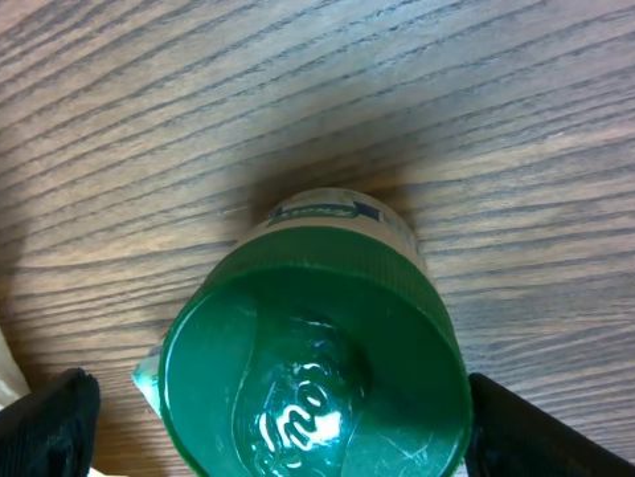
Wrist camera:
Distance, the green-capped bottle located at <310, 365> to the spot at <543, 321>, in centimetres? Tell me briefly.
roughly 12 centimeters
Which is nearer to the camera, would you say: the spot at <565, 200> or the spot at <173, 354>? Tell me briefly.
Going with the spot at <173, 354>.
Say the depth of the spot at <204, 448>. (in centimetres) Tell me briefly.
Looks like 9 centimeters.
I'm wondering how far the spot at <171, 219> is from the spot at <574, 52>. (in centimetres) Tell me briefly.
Looks like 15 centimeters.
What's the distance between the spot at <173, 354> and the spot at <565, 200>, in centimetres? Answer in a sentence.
The distance is about 14 centimeters.
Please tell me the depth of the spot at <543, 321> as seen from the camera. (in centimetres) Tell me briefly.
Looks like 17 centimeters.
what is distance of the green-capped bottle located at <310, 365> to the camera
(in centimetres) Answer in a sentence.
Its depth is about 9 centimeters.
